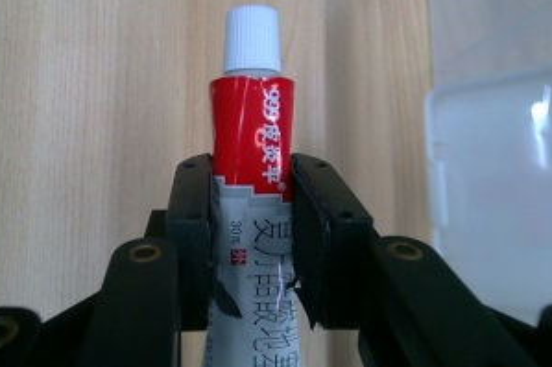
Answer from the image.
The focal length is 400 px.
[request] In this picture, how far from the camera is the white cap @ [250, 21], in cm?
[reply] 9 cm.
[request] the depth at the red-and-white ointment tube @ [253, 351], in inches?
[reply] 3 in.
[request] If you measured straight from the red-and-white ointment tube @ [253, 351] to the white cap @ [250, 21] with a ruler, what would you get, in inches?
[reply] 3 in.
